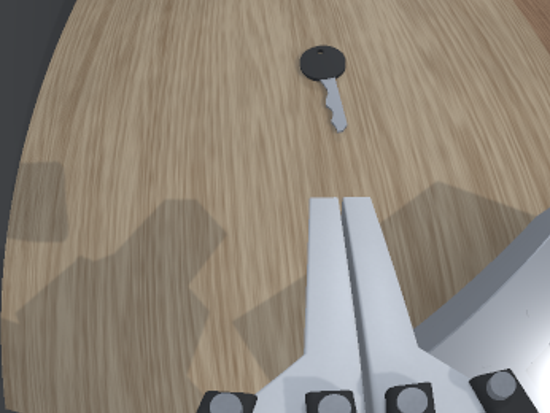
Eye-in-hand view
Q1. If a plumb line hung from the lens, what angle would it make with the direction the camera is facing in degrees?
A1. 21 degrees.

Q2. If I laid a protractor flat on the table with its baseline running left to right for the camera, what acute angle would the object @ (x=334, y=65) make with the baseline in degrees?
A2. 74 degrees.

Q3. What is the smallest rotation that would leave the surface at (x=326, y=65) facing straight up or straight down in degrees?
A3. 0 degrees.

